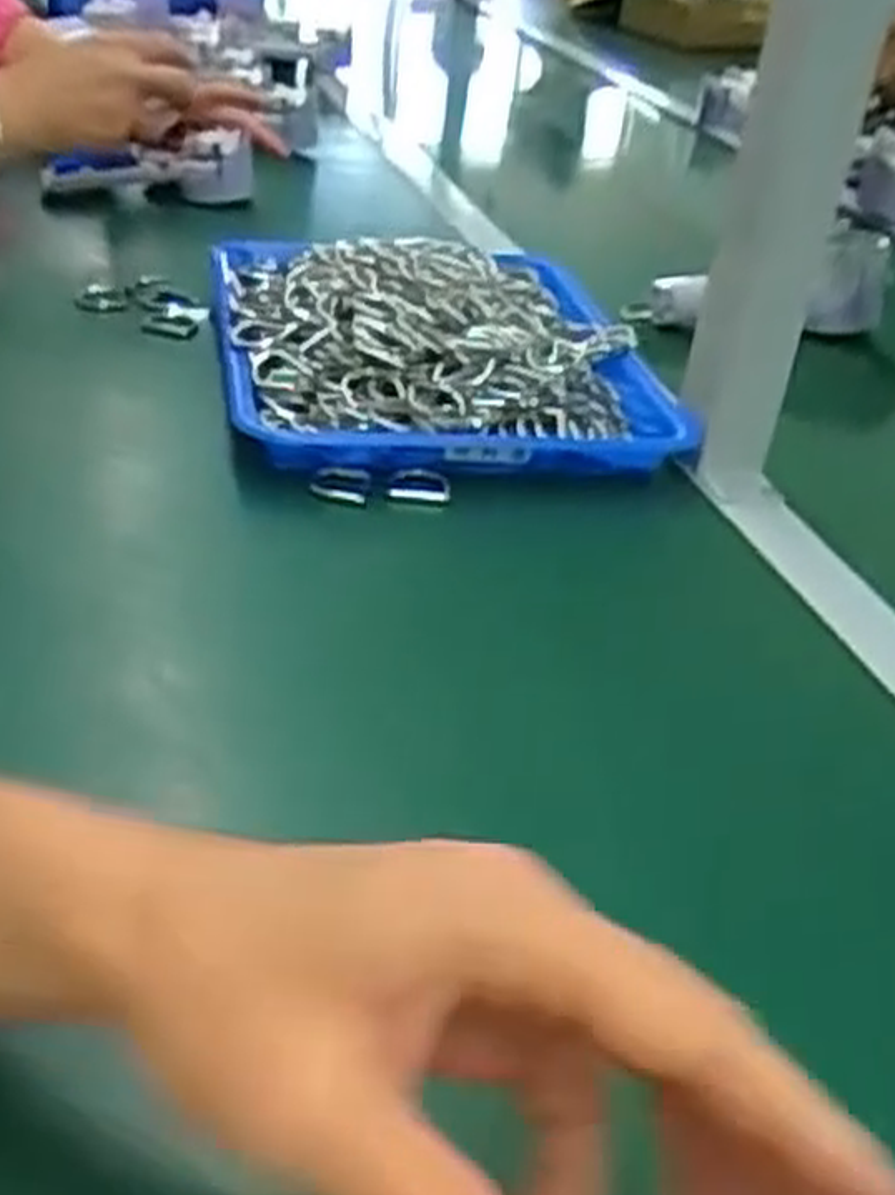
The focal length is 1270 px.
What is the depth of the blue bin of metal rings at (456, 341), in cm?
77.5
